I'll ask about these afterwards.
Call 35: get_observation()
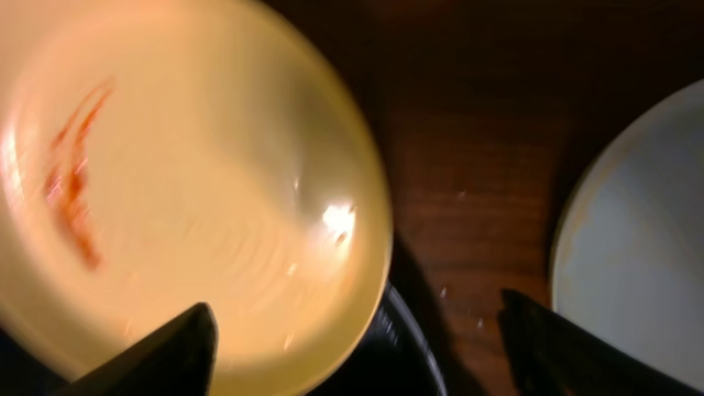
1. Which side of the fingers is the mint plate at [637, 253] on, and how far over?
13.8 cm to the right.
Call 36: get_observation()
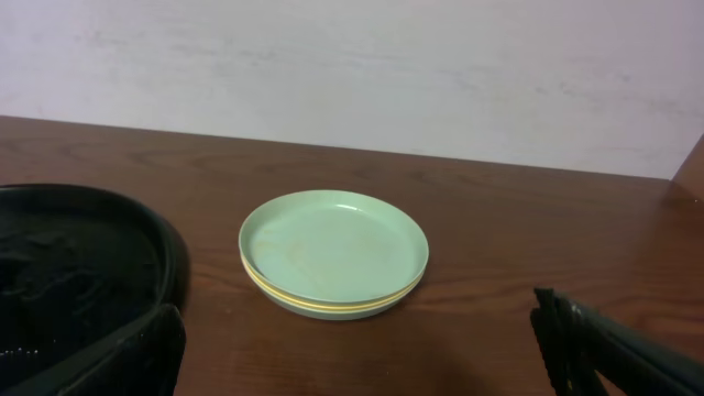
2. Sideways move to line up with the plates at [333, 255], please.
1.7 cm to the left.
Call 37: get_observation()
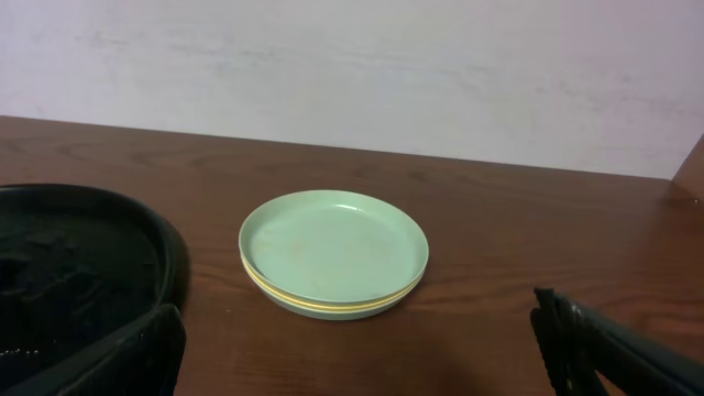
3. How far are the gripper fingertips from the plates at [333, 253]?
~27.2 cm.
